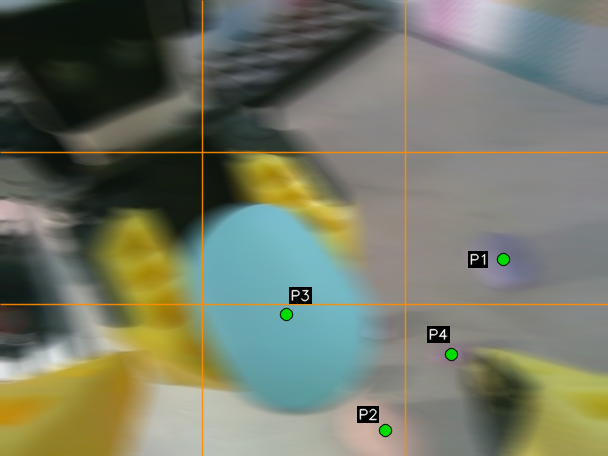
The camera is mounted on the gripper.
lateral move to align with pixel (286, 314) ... 5 millimeters to the left
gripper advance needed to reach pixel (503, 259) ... 246 millimeters
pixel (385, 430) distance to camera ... 292 millimeters
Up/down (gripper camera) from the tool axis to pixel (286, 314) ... Up
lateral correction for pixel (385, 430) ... Right
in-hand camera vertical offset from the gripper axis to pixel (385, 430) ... 199 millimeters down
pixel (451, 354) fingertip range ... 284 millimeters
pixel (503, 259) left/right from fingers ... 197 millimeters to the right
